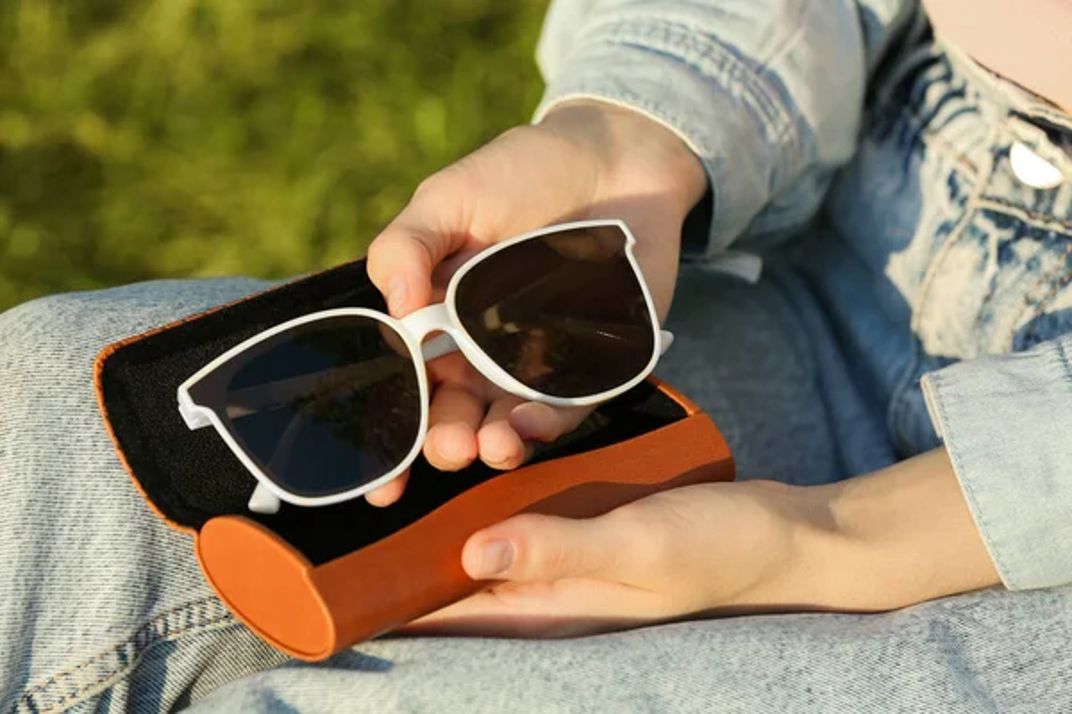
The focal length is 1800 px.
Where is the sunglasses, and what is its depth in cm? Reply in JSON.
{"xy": [379, 381], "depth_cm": 53.4}
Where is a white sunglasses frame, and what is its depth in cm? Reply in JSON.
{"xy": [420, 356], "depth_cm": 54.1}
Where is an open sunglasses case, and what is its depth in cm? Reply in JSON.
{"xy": [360, 539], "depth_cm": 49.5}
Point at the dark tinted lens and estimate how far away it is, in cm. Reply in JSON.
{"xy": [326, 406], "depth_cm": 52.4}
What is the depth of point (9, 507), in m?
0.511
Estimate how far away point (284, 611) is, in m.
0.484
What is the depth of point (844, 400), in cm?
67.5
